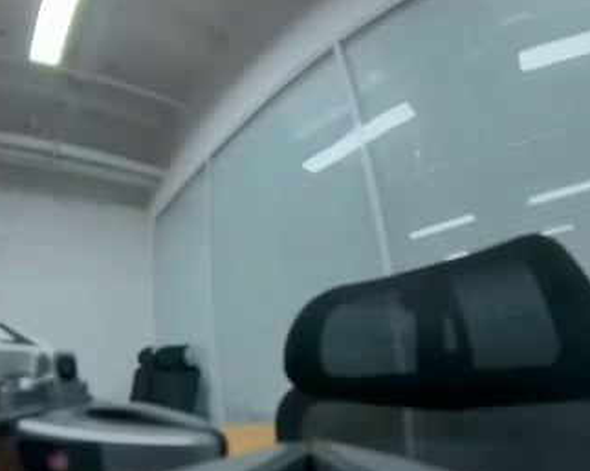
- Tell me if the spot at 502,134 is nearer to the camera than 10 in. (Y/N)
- N.
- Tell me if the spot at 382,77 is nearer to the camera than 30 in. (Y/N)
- N.
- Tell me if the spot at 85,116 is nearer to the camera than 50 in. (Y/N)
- N.
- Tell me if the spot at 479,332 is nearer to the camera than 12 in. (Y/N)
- Y.
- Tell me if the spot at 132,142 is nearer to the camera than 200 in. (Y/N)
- Y.
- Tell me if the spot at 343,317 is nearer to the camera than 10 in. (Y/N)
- N.
